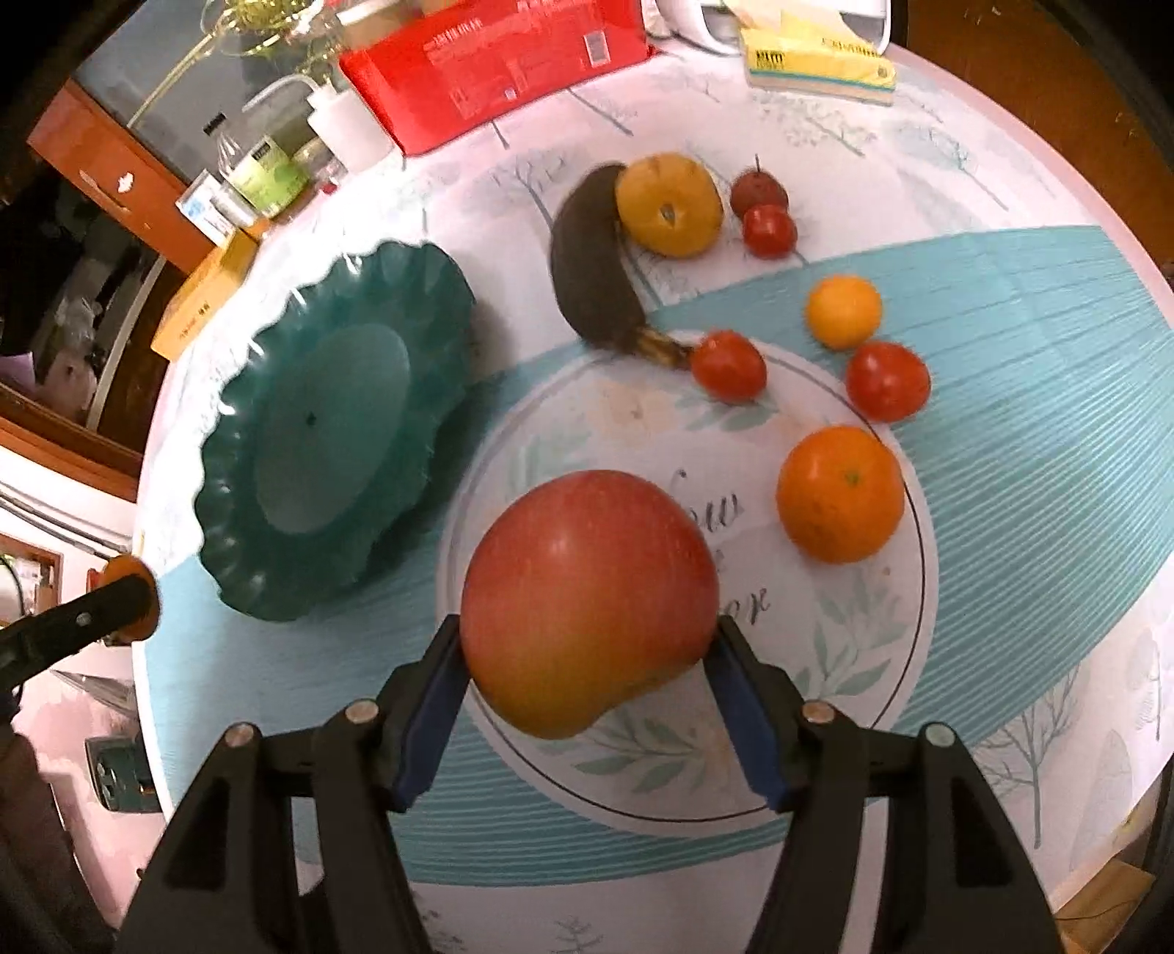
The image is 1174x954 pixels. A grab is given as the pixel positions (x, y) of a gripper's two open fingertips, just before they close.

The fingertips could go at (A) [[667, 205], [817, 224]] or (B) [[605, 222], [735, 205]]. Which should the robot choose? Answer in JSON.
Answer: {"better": "B", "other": "finger_hits_object"}

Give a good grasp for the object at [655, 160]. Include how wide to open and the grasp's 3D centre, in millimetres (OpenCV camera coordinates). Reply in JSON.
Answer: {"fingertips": [[600, 214], [749, 221]], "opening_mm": 75, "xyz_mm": [41, -141, 183]}

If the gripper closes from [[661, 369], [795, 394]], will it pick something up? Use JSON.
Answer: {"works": true}

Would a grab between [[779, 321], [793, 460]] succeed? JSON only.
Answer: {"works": false, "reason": "slips"}

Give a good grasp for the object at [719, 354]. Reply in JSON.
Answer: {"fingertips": [[666, 377], [790, 385]]}

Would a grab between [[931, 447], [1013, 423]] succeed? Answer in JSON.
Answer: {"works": false, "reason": "misses"}

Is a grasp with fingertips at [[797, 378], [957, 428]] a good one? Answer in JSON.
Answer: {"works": true}

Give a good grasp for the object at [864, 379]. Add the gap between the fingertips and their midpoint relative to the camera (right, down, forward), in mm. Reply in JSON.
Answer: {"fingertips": [[791, 384], [960, 404]], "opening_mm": 81, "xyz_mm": [119, -46, 150]}

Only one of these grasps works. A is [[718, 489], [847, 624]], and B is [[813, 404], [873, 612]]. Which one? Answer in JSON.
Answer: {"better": "B", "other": "slips"}

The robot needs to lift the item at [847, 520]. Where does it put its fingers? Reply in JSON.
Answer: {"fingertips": [[766, 443], [892, 571]]}

